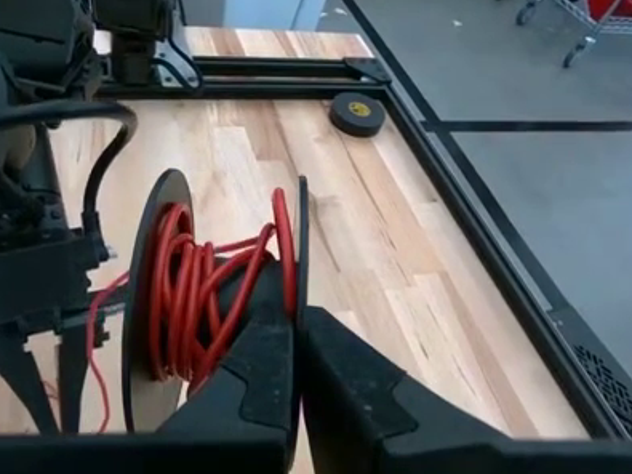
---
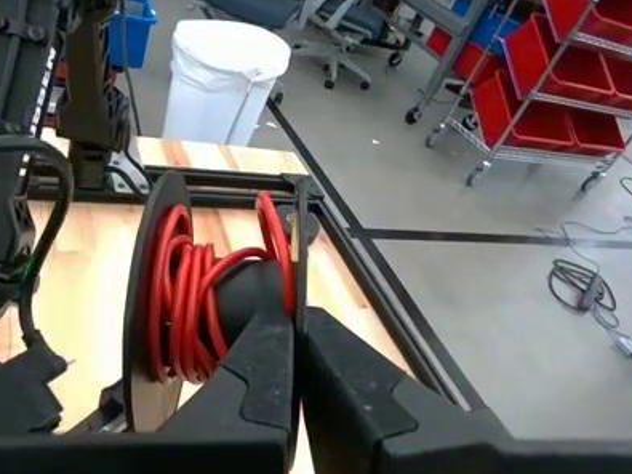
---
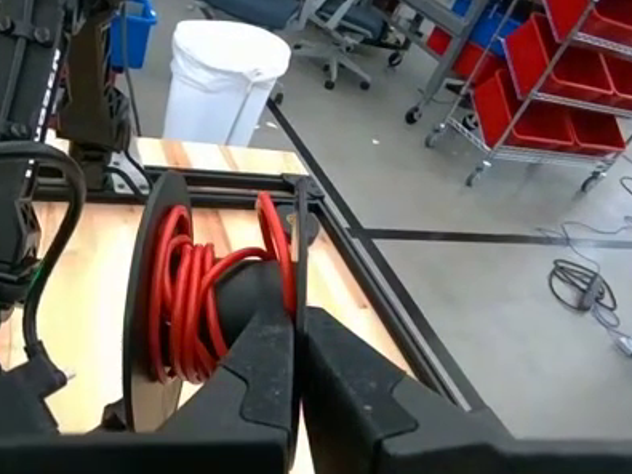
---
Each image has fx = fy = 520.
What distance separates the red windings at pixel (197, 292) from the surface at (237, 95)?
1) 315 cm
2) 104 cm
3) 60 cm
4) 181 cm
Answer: 4
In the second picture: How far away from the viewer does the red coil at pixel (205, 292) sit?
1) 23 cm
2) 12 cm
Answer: 2
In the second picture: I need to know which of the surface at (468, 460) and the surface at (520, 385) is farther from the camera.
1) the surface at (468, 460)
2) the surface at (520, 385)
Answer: 2
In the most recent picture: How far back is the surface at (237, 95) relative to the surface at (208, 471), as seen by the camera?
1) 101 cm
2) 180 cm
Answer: 2
